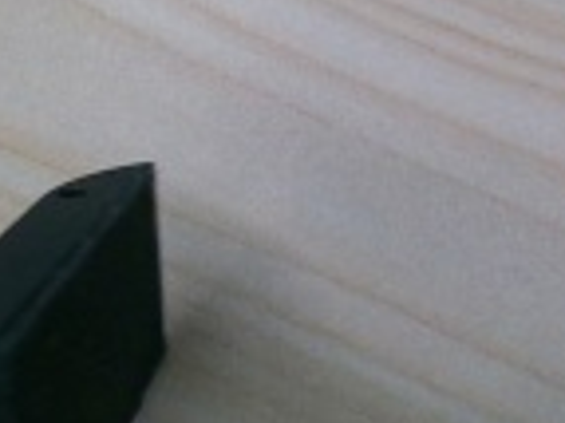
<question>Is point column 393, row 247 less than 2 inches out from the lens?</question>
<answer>no</answer>
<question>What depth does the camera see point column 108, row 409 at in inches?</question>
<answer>3.1 inches</answer>
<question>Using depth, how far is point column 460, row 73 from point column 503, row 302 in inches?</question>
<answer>1.4 inches</answer>
